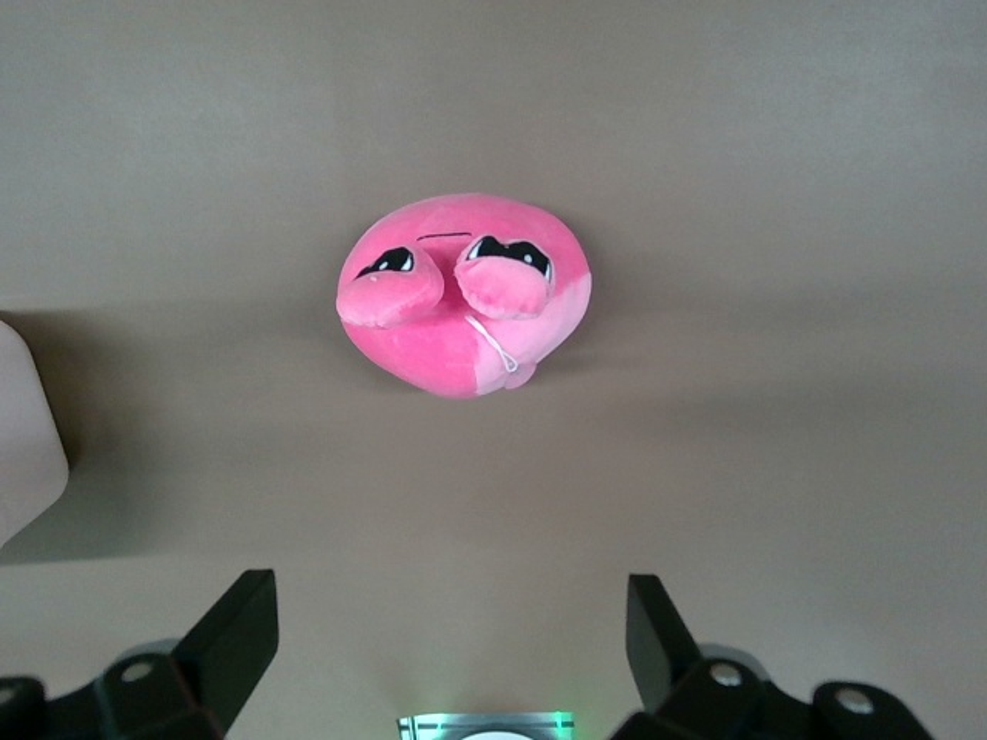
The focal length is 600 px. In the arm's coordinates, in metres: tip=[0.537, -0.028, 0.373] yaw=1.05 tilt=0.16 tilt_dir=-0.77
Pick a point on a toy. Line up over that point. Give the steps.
Toy: at (464, 285)
Going straight down, the gripper lands at: (491, 368)
Offset right in the image ≈ -0.012 m
Offset up in the image ≈ 0.060 m
Image right, in the arm's axes = (cos(yaw), sin(yaw)) = (cos(1.05), sin(1.05)) = (0.498, 0.867)
Image up, in the arm's axes = (-sin(yaw), cos(yaw)) = (-0.867, 0.498)
Move = offset right × image right + offset up × image up = -0.012 × (0.498, 0.867) + 0.060 × (-0.867, 0.498) = (-0.058, 0.019) m
New position = tip + move = (0.537, -0.028) + (-0.058, 0.019) = (0.479, -0.009) m
Distance to move = √((-0.058)² + 0.019²) = 0.061 m
Lined up before the move (within 0.02 m)? 0.061 ≥ 0.02, so no
